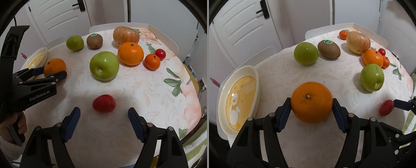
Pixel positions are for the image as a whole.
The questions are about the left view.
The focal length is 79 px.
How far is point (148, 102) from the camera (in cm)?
12.1
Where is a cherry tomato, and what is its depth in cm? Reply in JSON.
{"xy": [160, 54], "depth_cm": 14.7}
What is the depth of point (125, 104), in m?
0.126
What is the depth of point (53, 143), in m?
0.042
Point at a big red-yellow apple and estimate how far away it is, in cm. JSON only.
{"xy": [126, 34], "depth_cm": 14.5}
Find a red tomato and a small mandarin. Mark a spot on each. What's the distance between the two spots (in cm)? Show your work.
Red tomato: at (104, 103), depth ≈ 10.7 cm
Small mandarin: at (152, 61), depth ≈ 13.3 cm
Offset across the image ≈ 12.4 cm
Depth offset = 13.3 − 10.7 = 2.6 cm
Distance = √(offset across the image² + depth offset²) = √(12.4² + 2.6²) = 12.7 cm
